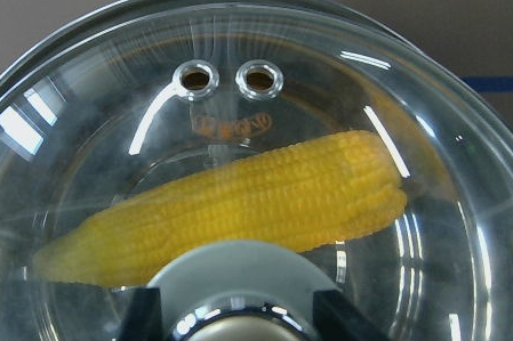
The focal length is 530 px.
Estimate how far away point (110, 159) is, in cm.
23.5
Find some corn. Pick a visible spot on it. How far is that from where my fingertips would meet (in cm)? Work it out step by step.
Where the fingertips would meet: at (238, 314), depth ~ 16.0 cm
Corn: at (241, 211), depth ~ 23.6 cm
Forward = object depth - fingertip depth = 23.6 - 16.0 = 7.6 cm
Right of the fingertips ~ 0.7 cm
Down from the fingertips ~ -1.7 cm
Straight-line distance = sqrt(forward**2 + right**2 + down**2) = sqrt(7.6**2 + 0.7**2 + (-1.7)**2) = 7.8 cm
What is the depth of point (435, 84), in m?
0.204
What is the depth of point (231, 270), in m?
0.152
